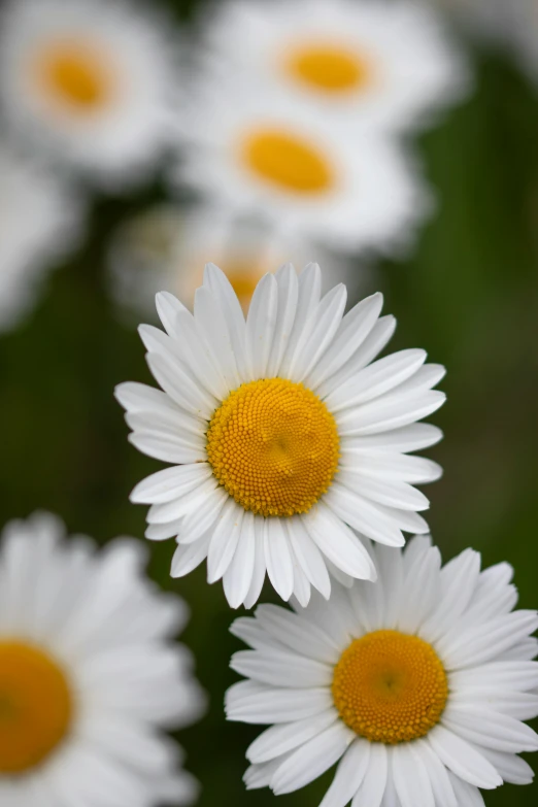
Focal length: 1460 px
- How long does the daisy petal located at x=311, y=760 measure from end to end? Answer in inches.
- About 0.6in
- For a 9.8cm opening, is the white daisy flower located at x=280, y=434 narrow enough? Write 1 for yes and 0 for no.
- 1
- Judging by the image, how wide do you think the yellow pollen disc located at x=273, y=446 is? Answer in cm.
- About 1.9cm
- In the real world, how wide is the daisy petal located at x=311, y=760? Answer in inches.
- About 0.2in
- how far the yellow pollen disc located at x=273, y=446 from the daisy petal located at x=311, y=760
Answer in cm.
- About 4.6cm
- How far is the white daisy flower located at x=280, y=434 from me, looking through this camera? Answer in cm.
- About 21.6cm
